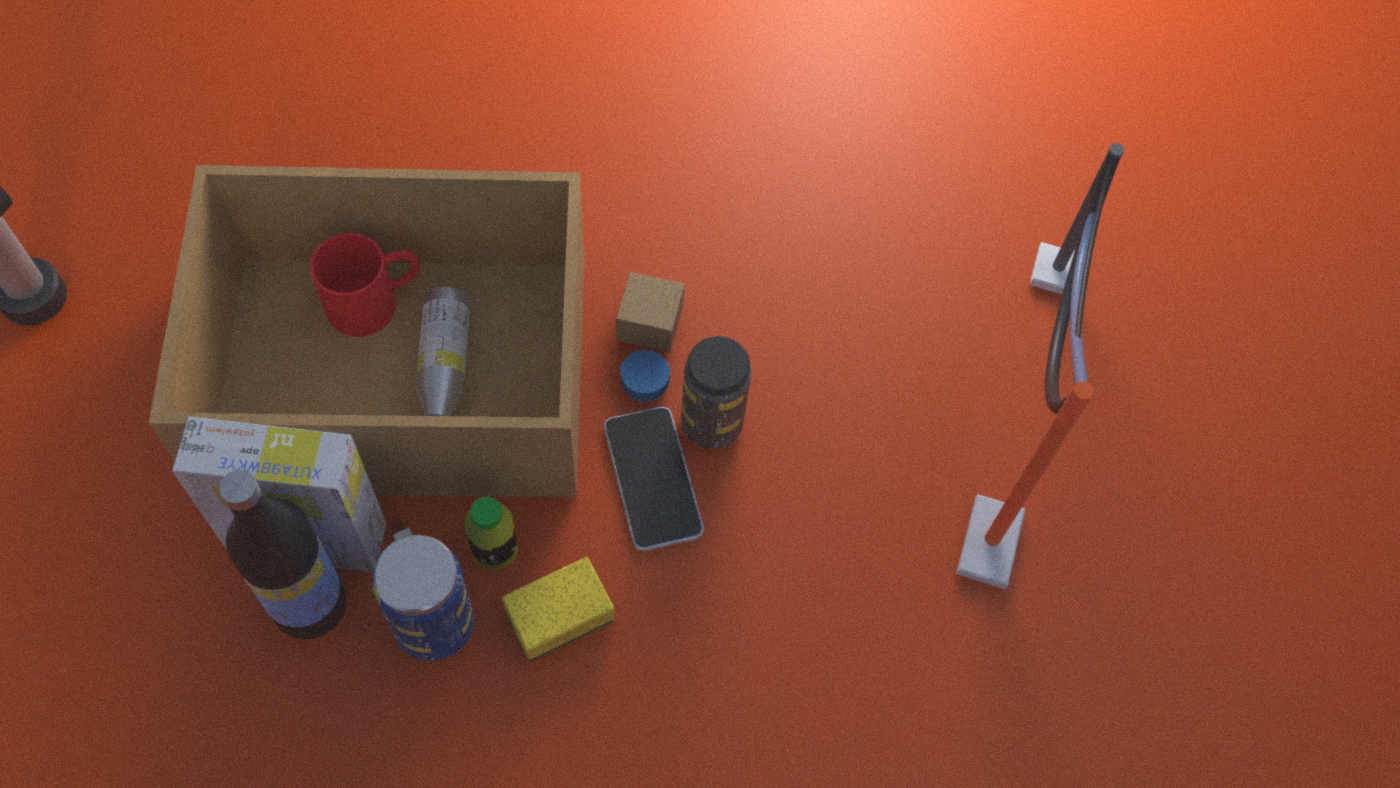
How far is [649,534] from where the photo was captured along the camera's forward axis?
1512mm

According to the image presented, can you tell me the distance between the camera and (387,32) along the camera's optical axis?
5.949 feet

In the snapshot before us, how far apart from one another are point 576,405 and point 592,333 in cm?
14.4

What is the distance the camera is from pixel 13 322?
159.8cm

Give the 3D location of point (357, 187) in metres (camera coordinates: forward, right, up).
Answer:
(1.524, -0.363, 0.219)

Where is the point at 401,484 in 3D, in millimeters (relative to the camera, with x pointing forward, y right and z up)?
(1503, -312, -94)

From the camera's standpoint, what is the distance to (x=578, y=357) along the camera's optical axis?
154.3cm

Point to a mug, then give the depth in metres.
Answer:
(354,272), 1.630 metres

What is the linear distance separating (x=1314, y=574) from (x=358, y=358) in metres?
1.06

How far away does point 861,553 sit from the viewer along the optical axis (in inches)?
59.92

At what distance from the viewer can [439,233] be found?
5.259ft

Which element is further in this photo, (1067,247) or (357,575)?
(1067,247)

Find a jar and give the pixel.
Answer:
(423,597)

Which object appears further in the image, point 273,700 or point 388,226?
point 388,226

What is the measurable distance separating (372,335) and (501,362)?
0.489 ft

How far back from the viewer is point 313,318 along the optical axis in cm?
161.8

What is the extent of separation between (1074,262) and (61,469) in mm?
1091

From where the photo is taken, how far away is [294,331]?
1.61 meters

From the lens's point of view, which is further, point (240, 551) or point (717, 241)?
point (717, 241)
